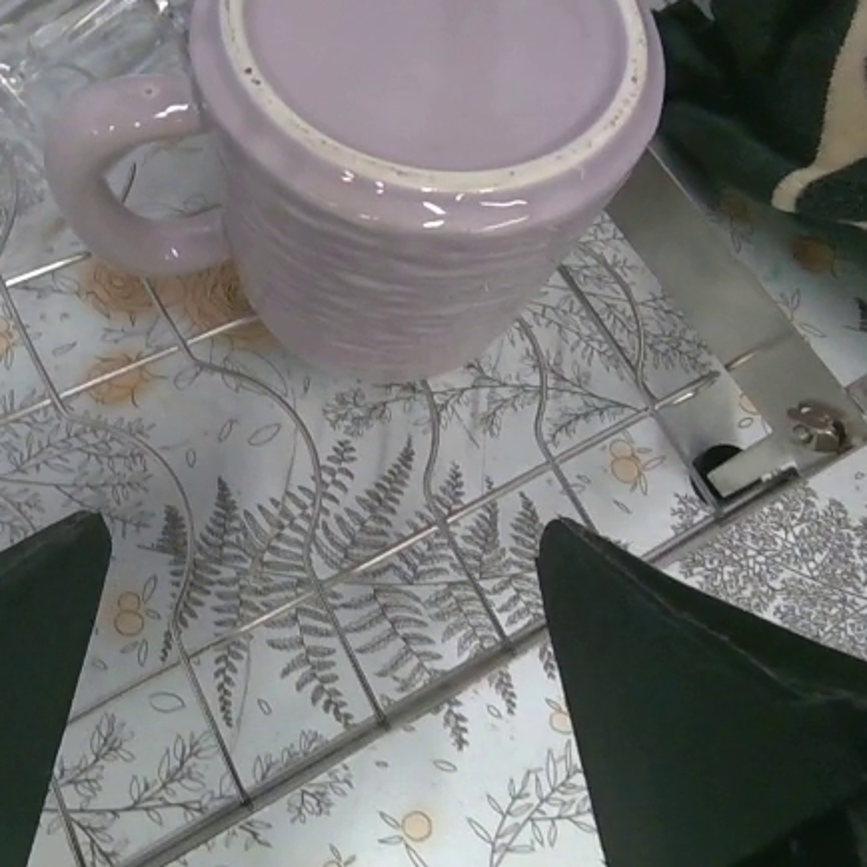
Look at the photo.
Depth-wise, along the approach, the lilac mug located at 428,116 lies in front of the fingers by 6.3 centimetres.
To line up with the lilac mug located at 428,116, the gripper must shift right.
